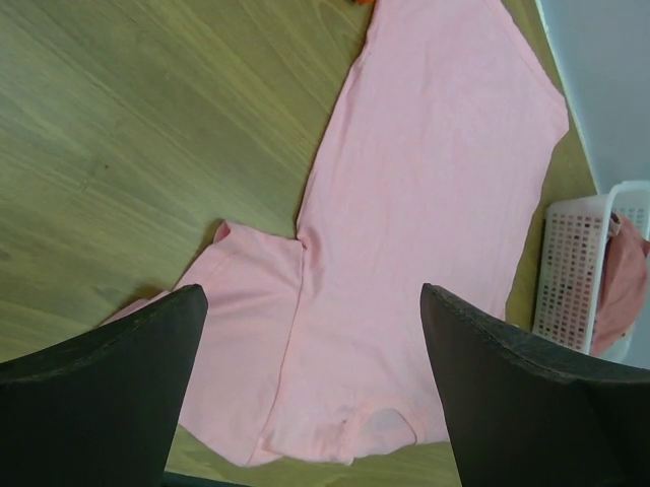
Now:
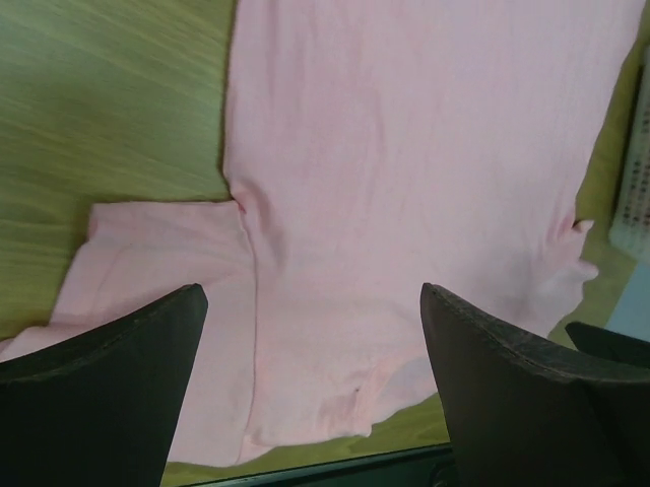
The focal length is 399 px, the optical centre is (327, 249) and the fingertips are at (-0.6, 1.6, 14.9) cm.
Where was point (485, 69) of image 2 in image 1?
[453, 196]
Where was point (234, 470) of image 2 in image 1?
[241, 473]
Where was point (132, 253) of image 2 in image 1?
[233, 260]
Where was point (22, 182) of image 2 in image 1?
[192, 197]
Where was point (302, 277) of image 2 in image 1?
[326, 309]
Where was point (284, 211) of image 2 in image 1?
[327, 255]
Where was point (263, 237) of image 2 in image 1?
[310, 271]
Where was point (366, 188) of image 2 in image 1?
[374, 256]
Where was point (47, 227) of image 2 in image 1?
[192, 229]
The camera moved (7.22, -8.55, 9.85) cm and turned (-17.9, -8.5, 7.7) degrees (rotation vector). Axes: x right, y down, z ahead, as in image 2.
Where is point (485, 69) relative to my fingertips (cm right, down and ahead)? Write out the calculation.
In image 1: (453, 196)
Lens distortion: too large to triangulate
Estimated depth ≈ 31.1 cm
Right of the camera ≈ 12.5 cm
Down from the camera ≈ -14.2 cm
Offset = (right, down, depth) - fingertips = (12.5, -14.2, 31.1) - (-0.6, 1.6, 14.9) = (13.1, -15.8, 16.2) cm
Would closing now pinch that exact spot? no
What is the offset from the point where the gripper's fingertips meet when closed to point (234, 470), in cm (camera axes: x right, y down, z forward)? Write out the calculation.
In image 1: (241, 473)
Lens distortion: small
Without the rotation = (241, 473) rotated by (17.9, 8.5, -7.7) degrees = (327, 332)
Disparity in y = 332 - 470 = -138 px
Pixels from centre = 332 - 249 = 83 px
Depth = (focal length × move down - pixels from centre × move ahead) / disparity = (399 × (-8.55) - 83 × 9.85) / (-138) = (-3411.45 - 817.55) / (-138) = -4229 / (-138) = 30.6 cm
Right of the camera ≈ -7.3 cm
Down from the camera ≈ 17.1 cm
Offset = (right, down, depth) - fingertips = (-7.3, 17.1, 30.6) - (-0.6, 1.6, 14.9) = (-6.7, 15.5, 15.7) cm
Would closing now pinch that exact spot? no
